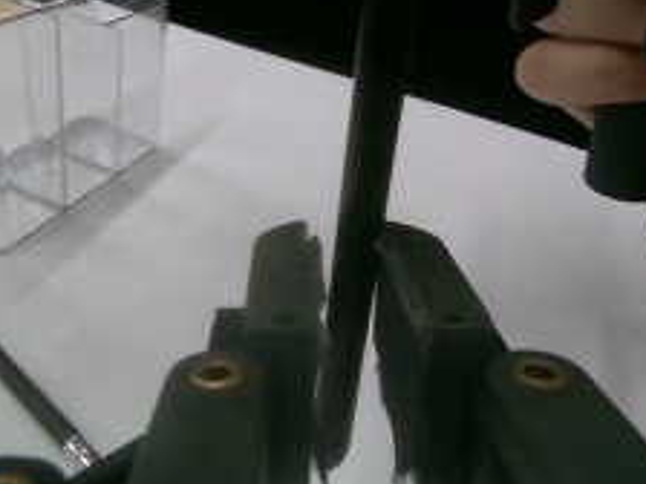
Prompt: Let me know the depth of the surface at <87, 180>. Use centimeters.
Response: 29.9 cm

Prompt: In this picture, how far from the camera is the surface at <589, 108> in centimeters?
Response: 17.3 cm

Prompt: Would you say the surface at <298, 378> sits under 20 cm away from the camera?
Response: yes

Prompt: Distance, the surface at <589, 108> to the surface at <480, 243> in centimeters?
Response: 17.9 cm

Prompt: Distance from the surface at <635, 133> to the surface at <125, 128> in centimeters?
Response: 23.5 cm

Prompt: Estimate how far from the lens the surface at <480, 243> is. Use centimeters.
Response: 34.7 cm

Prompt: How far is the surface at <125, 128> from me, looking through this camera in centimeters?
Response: 31.3 cm

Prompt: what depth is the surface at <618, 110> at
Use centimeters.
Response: 16.6 cm

